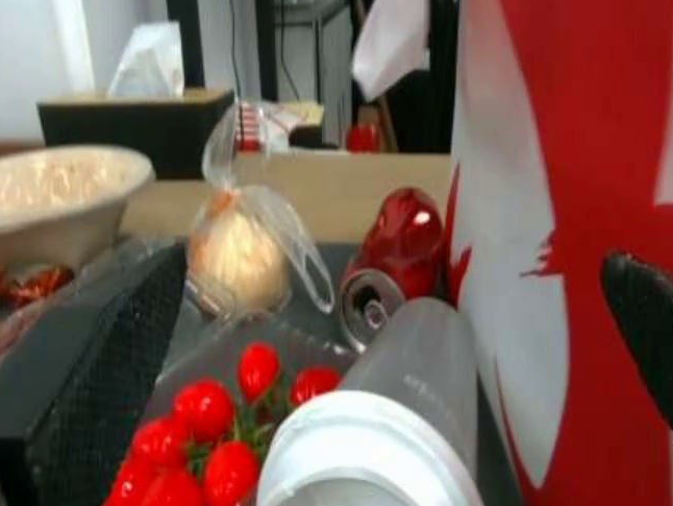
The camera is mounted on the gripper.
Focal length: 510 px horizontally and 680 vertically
| lens-to-toppled white cup at (390, 478) distance | 163 millimeters |
| distance from the toppled white cup at (390, 478) to the point at (571, 344) | 79 millimeters |
| the point at (657, 429) distance from viewpoint | 144 millimeters |
| the point at (252, 244) depth from viewpoint | 401 millimeters |
| sensor-to-point at (270, 482) distance | 182 millimeters |
| larger camera distance the point at (571, 344) or the point at (93, 488) | the point at (571, 344) |
| measured distance the point at (230, 261) to the point at (93, 488) | 308 millimeters |
